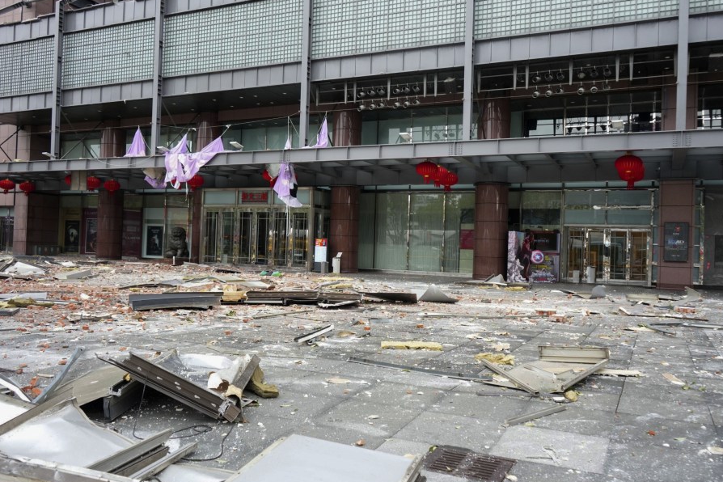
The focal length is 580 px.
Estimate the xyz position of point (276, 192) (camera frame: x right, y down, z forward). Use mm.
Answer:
(-4128, -2367, 27916)

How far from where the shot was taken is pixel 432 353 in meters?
8.79

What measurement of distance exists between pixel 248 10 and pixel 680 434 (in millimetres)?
27936

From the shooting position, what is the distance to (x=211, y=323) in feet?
37.6

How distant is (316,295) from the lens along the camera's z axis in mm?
14765

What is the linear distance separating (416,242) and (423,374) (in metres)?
22.3

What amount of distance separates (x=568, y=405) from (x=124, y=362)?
4.45 meters

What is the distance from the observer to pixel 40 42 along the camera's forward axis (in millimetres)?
34012

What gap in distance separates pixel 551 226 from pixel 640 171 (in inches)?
242

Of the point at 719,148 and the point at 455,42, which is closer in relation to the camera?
the point at 719,148

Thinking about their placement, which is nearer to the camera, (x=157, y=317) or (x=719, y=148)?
(x=157, y=317)

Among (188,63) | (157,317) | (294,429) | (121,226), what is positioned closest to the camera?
(294,429)

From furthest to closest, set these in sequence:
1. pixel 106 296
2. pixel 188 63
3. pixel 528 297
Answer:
1. pixel 188 63
2. pixel 528 297
3. pixel 106 296

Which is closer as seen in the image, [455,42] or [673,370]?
[673,370]

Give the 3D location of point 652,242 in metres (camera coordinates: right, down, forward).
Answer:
(12.52, 0.05, 24.81)

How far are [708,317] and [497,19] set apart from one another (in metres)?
14.6

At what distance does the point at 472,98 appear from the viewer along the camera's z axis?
79.5 feet

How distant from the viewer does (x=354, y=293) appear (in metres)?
16.1

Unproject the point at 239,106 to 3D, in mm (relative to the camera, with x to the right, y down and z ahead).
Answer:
(-6671, -7381, 31629)

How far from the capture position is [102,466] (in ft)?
11.0

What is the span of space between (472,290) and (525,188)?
8.19 metres

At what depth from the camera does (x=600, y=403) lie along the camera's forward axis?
6174mm

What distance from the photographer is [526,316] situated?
44.4 feet
